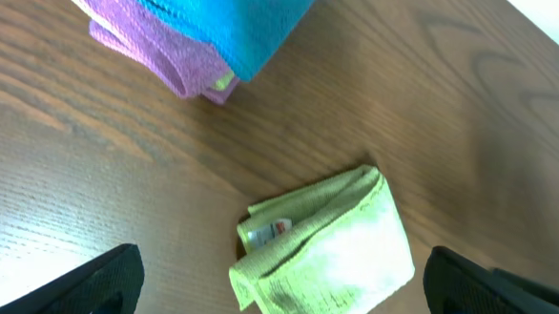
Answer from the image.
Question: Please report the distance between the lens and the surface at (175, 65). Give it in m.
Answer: around 0.179 m

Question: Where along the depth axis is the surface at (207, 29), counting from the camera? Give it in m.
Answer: around 0.161 m

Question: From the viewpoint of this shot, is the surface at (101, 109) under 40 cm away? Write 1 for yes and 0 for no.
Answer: 1

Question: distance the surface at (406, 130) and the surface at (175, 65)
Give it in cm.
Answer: around 25.5 cm

